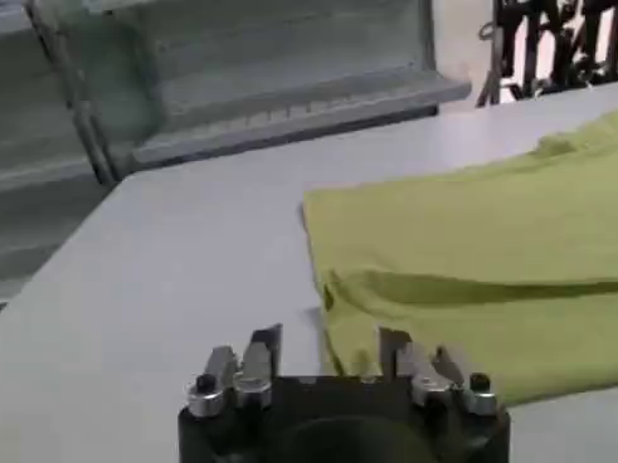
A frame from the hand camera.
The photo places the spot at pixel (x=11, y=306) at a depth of 38 centimetres.
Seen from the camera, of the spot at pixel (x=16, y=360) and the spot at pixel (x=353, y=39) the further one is the spot at pixel (x=353, y=39).
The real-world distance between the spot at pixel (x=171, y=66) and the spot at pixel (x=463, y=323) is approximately 134 centimetres.
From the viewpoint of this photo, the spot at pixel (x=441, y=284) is 28 centimetres away.
